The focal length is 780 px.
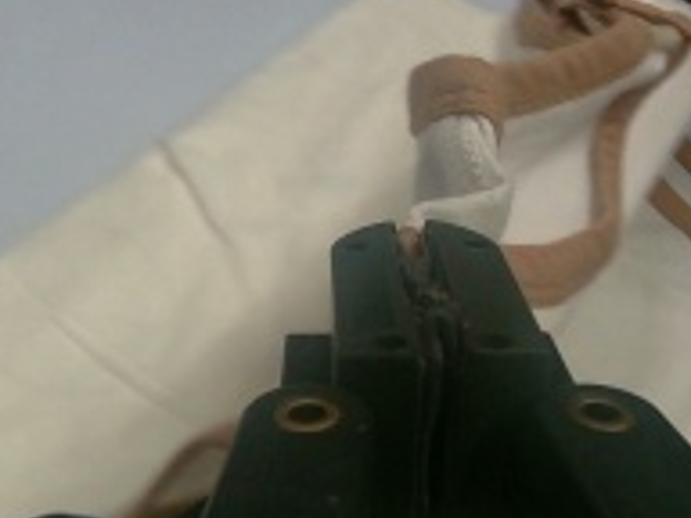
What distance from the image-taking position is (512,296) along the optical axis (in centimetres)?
9.2

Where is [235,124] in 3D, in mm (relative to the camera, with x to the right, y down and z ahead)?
(-38, -47, 271)

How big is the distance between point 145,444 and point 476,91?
0.11 m

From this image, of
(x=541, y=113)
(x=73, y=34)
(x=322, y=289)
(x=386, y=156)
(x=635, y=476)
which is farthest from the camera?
(x=73, y=34)

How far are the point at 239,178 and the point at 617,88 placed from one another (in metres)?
0.12

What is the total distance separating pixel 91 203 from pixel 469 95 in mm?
138

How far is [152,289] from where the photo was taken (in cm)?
21.9

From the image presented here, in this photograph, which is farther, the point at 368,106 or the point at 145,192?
the point at 368,106

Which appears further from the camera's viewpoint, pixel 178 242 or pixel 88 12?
pixel 88 12

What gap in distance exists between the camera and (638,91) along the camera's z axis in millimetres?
181

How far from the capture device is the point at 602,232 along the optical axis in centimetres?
15.6

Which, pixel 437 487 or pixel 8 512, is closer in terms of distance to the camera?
pixel 437 487

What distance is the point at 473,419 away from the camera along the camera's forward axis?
0.08 metres

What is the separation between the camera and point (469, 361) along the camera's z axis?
0.08 meters

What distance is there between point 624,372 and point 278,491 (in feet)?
0.59

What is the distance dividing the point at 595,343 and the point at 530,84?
9.7cm

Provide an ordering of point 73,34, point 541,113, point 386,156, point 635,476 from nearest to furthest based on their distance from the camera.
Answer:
point 635,476
point 541,113
point 386,156
point 73,34

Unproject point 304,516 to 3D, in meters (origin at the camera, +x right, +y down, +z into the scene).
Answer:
(-0.003, 0.020, 0.061)

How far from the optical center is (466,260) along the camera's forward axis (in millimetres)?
101

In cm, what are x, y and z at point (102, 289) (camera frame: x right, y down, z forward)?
(-6.8, 0.9, 21.7)

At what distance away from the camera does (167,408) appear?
0.640 feet

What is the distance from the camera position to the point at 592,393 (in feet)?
0.25

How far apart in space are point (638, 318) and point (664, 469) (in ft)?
0.60
